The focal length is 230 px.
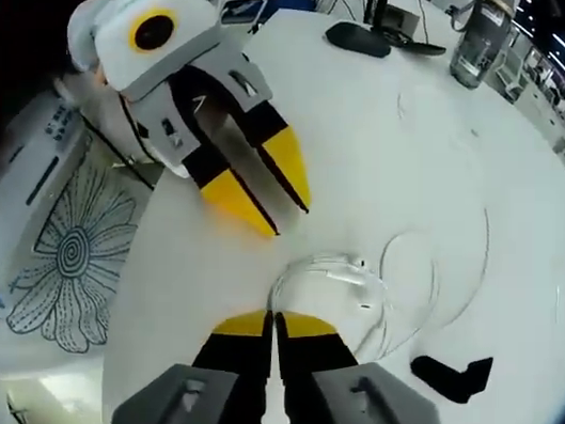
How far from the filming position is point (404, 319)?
12.3cm

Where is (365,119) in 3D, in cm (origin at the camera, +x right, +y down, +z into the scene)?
(7.9, -8.8, 19.1)

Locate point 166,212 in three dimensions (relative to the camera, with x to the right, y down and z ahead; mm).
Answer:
(-82, 0, 144)

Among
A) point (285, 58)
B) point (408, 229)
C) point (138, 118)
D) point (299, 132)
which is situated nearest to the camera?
point (138, 118)

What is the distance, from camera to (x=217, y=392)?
0.156ft

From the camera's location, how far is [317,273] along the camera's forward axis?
0.441 ft

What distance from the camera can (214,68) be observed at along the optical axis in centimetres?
11.7

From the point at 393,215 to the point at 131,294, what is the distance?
19.3cm

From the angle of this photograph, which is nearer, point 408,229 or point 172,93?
point 172,93

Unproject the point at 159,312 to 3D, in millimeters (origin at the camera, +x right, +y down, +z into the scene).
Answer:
(-77, 64, 117)

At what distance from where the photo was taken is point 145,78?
0.319ft

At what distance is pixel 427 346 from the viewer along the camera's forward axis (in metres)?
0.12

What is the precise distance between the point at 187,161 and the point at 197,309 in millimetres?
89

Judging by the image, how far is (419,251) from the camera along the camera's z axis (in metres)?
0.14

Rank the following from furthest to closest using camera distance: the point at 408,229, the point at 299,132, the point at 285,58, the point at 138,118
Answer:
the point at 285,58
the point at 299,132
the point at 408,229
the point at 138,118

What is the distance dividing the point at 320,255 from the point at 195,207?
0.09 metres

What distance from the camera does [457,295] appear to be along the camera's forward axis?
0.425ft

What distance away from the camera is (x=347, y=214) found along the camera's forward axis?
15.1 cm

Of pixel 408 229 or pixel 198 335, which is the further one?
pixel 408 229

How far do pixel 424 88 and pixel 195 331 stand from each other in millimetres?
369

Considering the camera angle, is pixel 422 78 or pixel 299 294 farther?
pixel 422 78

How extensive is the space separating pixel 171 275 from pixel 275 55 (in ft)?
0.86

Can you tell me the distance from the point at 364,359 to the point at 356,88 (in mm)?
249
